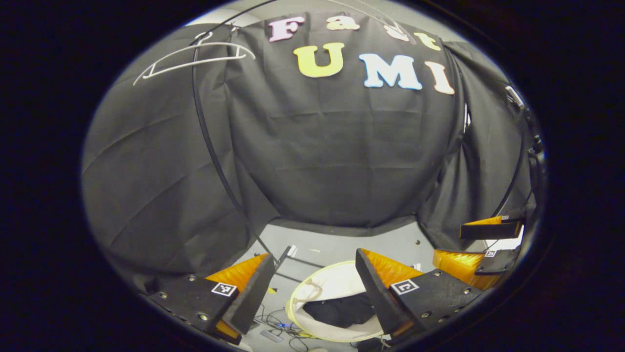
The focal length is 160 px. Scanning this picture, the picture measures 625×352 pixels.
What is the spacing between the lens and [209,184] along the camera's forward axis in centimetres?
79.4

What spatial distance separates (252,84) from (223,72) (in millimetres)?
301

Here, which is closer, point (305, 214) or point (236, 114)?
point (236, 114)

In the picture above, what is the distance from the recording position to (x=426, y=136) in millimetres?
747

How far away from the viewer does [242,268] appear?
0.104 meters

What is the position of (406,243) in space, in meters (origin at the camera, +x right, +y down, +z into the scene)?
(0.679, 0.535, 0.873)

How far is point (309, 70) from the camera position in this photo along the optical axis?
2.341ft

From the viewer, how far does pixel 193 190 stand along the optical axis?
703 millimetres

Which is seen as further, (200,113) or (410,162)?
(410,162)

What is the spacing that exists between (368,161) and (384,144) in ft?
0.489

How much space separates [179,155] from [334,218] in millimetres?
1140

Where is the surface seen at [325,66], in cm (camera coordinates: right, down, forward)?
(7.8, -73.4, 68.6)

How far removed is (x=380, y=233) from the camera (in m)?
1.028

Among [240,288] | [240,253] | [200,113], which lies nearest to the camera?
[240,288]

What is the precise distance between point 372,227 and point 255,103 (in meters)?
1.290

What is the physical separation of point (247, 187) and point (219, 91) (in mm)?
791

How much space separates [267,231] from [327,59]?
4.784 feet

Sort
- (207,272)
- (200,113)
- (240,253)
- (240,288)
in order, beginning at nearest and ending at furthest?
(240,288) < (200,113) < (207,272) < (240,253)

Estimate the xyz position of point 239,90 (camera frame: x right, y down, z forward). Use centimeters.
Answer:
(-46.8, -64.1, 78.8)

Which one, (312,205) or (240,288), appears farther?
(312,205)

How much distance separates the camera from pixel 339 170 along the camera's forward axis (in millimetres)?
945

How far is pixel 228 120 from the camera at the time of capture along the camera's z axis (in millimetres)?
864

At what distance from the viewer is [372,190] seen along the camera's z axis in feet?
3.193
